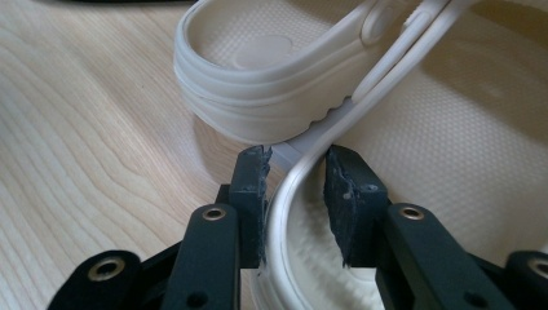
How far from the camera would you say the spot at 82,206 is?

Around 15.3 cm.

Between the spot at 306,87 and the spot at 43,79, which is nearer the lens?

The spot at 306,87, I think.

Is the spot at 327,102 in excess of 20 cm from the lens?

Nope

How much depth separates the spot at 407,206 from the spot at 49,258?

6.5 cm farther.

